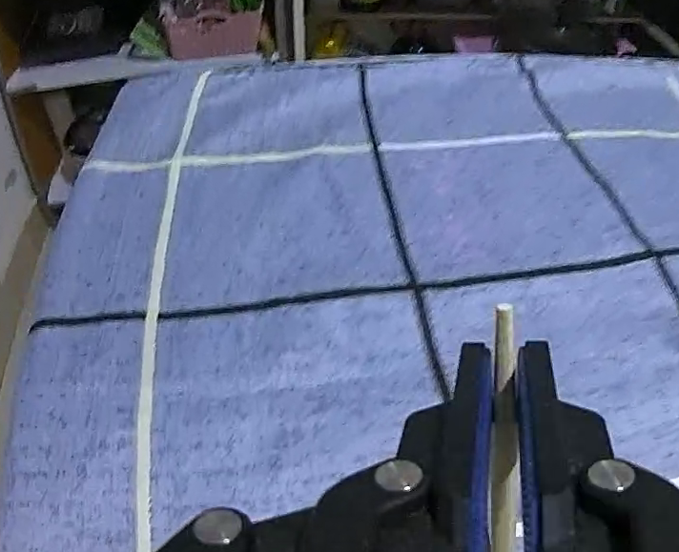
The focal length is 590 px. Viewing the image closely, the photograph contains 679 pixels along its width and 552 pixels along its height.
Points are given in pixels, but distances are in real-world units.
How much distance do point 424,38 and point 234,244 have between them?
133.8 cm

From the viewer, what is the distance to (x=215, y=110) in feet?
1.655

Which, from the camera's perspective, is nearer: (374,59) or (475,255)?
(475,255)

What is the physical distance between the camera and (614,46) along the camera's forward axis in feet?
4.194

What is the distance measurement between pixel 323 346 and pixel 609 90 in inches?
15.56

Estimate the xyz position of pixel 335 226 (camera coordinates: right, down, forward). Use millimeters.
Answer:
(-3, -33, 395)

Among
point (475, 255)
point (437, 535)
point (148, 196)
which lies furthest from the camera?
point (148, 196)

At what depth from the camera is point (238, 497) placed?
26.8cm

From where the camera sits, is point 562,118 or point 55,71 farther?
point 55,71

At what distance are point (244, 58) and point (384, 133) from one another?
0.826m

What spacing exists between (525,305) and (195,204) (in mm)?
239

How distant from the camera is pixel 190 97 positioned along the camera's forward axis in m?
0.520

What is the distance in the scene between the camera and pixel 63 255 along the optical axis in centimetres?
38.4

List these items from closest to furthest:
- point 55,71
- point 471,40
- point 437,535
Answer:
point 437,535 < point 55,71 < point 471,40

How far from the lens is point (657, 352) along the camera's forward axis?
0.305 m

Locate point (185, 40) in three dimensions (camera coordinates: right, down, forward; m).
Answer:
(-0.346, -0.473, 1.141)

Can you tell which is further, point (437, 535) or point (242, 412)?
point (242, 412)

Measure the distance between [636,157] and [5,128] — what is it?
1347 millimetres

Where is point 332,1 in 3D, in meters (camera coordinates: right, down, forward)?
(-0.047, -0.702, 1.413)

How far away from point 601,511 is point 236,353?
27.2cm

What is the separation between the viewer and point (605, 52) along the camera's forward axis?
4.166 ft

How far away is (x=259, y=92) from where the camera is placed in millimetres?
520

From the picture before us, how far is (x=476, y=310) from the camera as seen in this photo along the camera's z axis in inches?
13.32
